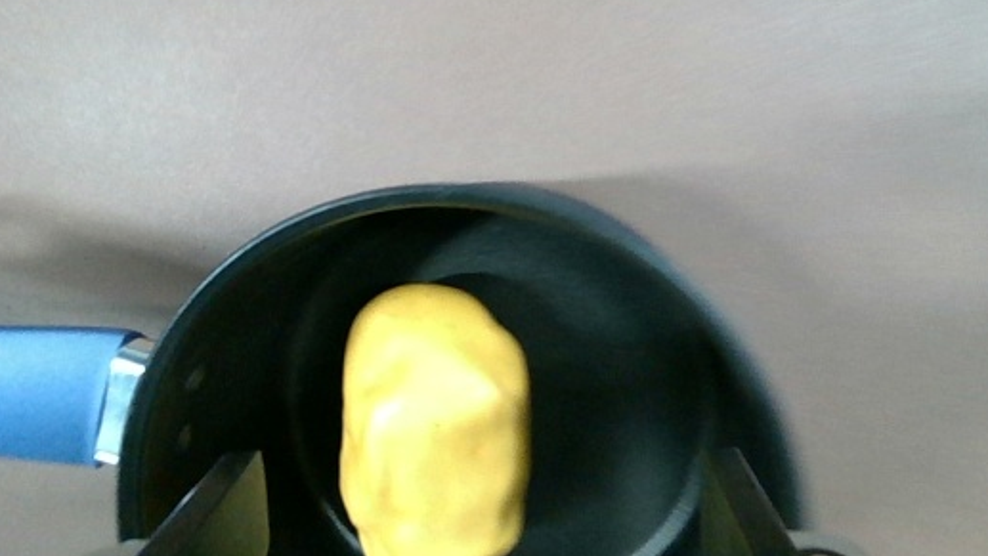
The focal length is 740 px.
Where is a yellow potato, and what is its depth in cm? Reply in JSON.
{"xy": [436, 461], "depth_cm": 19.0}
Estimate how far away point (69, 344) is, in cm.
19.1
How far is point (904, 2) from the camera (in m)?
0.232
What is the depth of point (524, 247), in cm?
24.8
